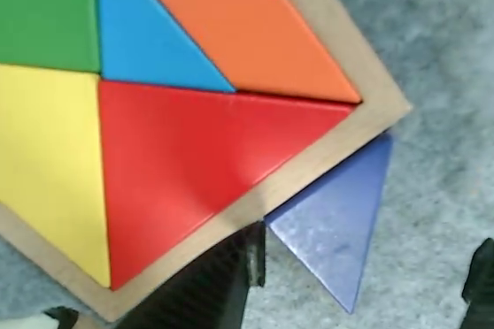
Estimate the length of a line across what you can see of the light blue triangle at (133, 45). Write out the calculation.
Physical span: about 2.4 cm
Edge pixels: (101, 74), (170, 14)
Span in pixels = sqrt((170 - 101)^2 + (74 - 14)^2) = 91 px
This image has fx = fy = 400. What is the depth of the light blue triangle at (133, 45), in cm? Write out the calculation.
Distance from the camera = focal length * physical span / span in pixels = 400 * 2.4 / 91 = 10.5 cm
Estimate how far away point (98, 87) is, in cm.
10.4
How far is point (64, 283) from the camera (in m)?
0.127
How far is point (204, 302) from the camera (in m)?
0.090
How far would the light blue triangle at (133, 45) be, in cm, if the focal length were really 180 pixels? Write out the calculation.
Distance from the camera = focal length * physical span / span in pixels = 180 * 2.4 / 91 = 4.7 cm
